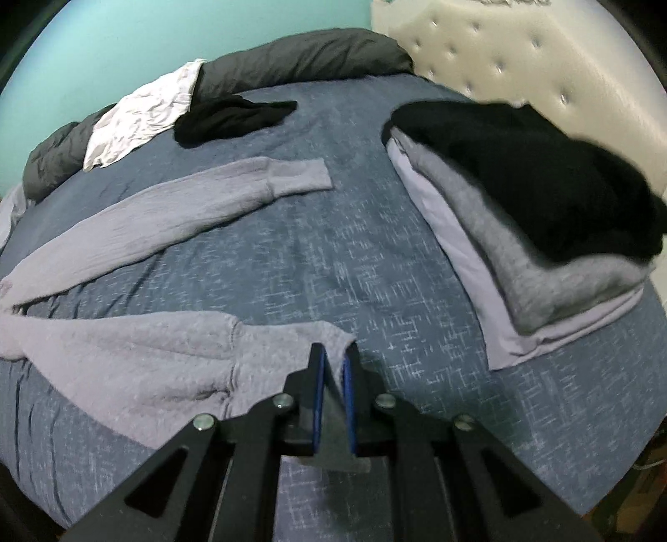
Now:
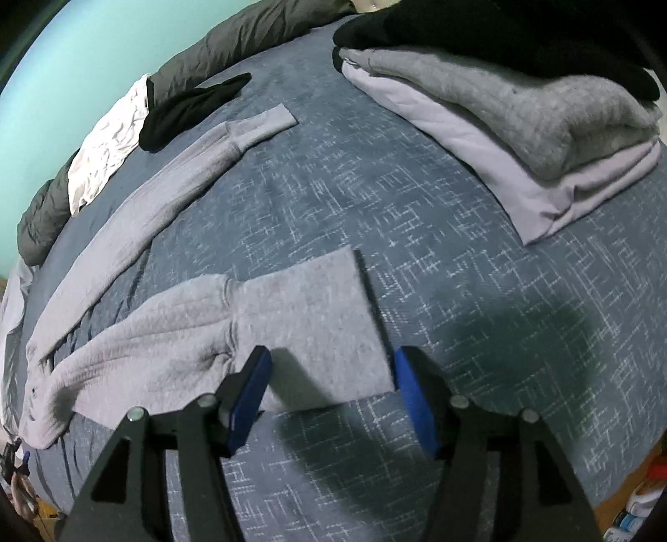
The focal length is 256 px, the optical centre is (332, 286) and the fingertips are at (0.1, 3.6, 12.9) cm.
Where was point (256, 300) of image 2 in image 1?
[260, 351]
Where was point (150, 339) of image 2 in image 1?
[146, 350]
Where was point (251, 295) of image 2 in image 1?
[257, 345]
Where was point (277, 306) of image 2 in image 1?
[279, 363]
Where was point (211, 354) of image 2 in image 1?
[209, 390]
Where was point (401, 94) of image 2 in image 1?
[435, 203]
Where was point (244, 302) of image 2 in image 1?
[249, 350]
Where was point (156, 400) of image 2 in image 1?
[148, 413]
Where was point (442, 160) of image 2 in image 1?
[449, 280]
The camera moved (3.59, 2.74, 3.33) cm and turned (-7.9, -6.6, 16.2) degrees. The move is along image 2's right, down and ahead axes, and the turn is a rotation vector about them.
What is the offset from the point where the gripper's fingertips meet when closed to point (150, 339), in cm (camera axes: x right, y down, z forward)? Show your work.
Match in image 1: (146, 350)
Lens distortion: too large to triangulate
Depth ~ 16.7 cm
Right of the camera ~ -14.9 cm
Down from the camera ~ 4.3 cm
From the fingertips = (right, down, depth) - fingertips = (-14.9, 4.3, 16.7) - (0.1, 3.6, 12.9) = (-15.0, 0.7, 3.8) cm
If I closed now, would that point be between the fingertips? no
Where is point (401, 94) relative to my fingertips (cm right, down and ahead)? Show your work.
Match in image 1: (435, 203)
Lens distortion: too large to triangulate
Depth ~ 16.9 cm
Right of the camera ~ 5.9 cm
Down from the camera ~ -16.6 cm
From the fingertips = (right, down, depth) - fingertips = (5.9, -16.6, 16.9) - (0.1, 3.6, 12.9) = (5.8, -20.2, 4.0) cm
If I closed now, would that point be between the fingertips? no
